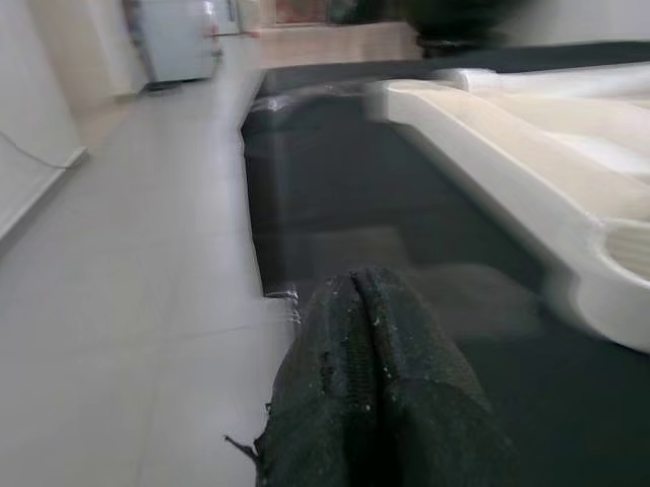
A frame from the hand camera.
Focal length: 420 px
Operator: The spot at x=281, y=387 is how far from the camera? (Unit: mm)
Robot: 68
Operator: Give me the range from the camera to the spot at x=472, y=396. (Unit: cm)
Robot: 6.2
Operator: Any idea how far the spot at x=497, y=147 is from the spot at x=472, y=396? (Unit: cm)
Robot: 27.0
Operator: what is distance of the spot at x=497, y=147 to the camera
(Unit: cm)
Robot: 29.6
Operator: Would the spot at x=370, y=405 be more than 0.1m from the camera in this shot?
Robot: No
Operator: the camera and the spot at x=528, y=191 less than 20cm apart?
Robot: No
